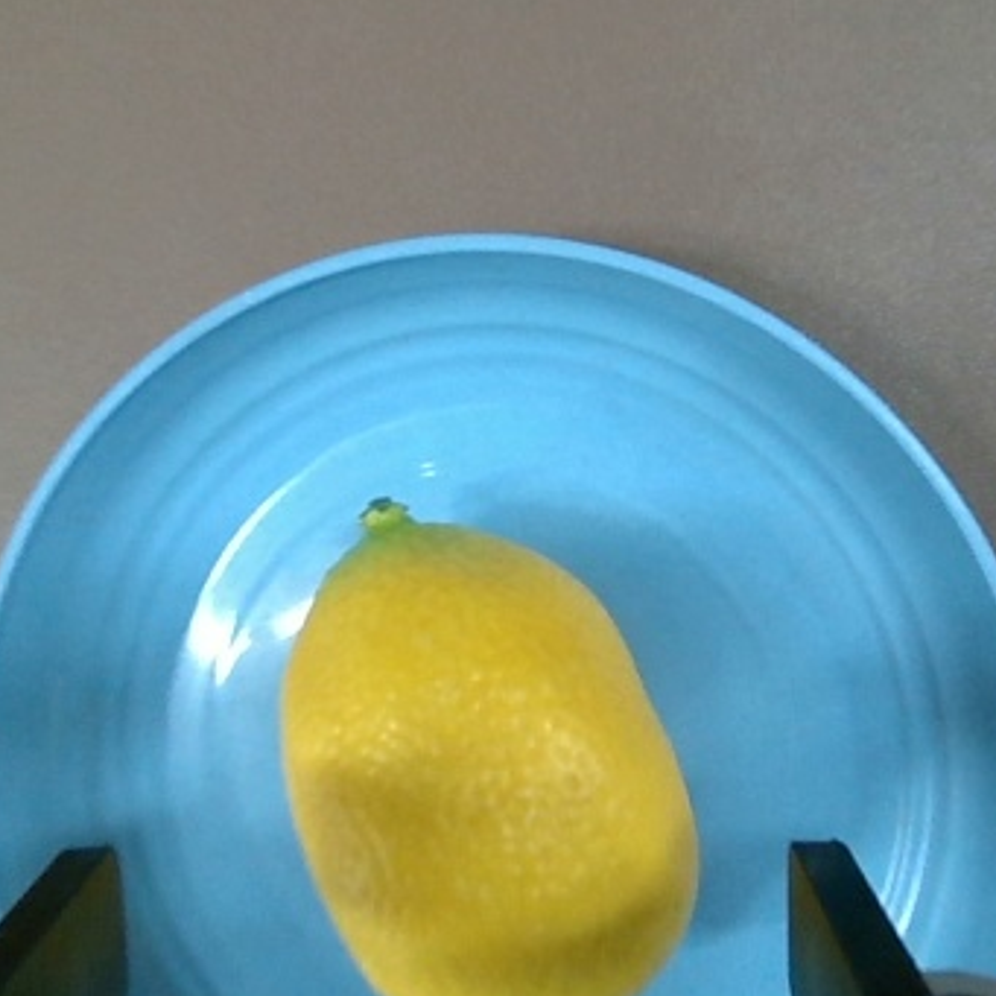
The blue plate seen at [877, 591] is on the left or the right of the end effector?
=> right
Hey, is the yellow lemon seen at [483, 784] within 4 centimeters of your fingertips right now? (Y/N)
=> Y
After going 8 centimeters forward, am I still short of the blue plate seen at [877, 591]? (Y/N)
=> N
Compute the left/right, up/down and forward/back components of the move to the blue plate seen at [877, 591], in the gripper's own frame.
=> 7.0 centimeters right, then 3.2 centimeters up, then 3.2 centimeters forward
